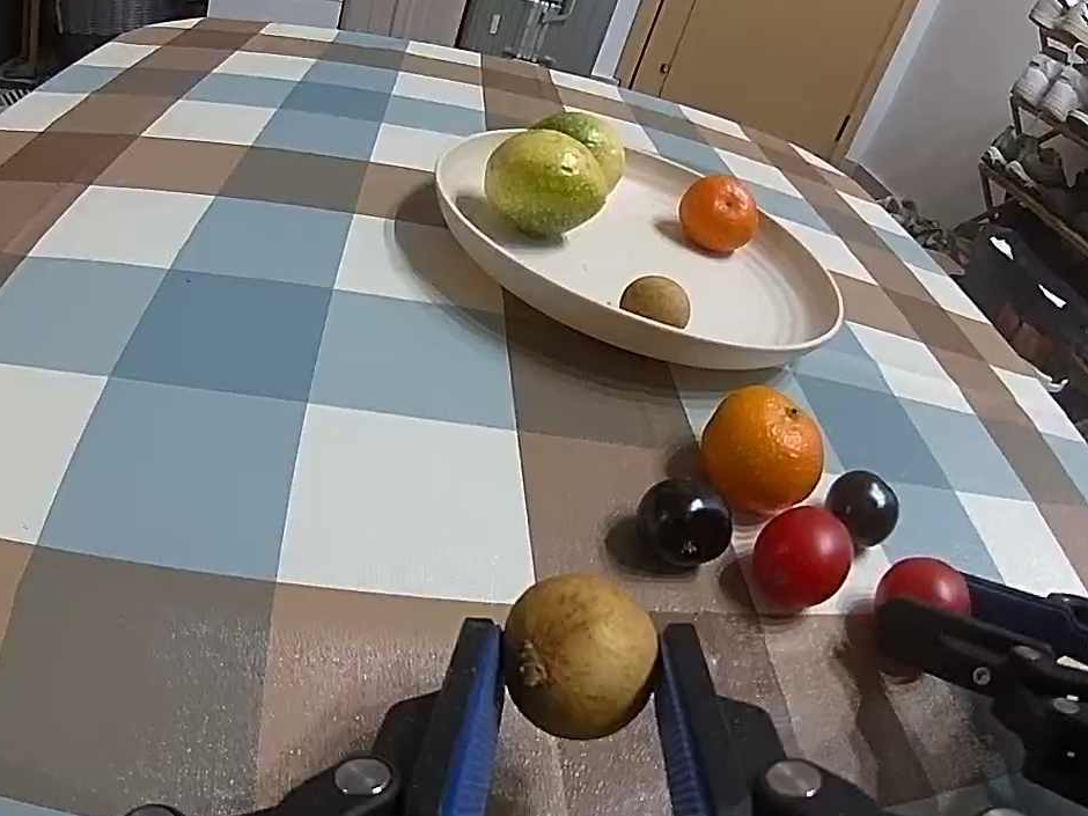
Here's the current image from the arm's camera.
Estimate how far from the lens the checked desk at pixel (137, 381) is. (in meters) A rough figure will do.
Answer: 0.19
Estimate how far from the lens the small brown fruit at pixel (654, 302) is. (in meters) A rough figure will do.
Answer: 0.26
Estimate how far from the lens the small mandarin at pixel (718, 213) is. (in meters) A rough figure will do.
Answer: 0.35
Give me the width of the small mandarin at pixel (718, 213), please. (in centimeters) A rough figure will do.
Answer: 4
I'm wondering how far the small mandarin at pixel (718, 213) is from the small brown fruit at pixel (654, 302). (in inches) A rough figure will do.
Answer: 5
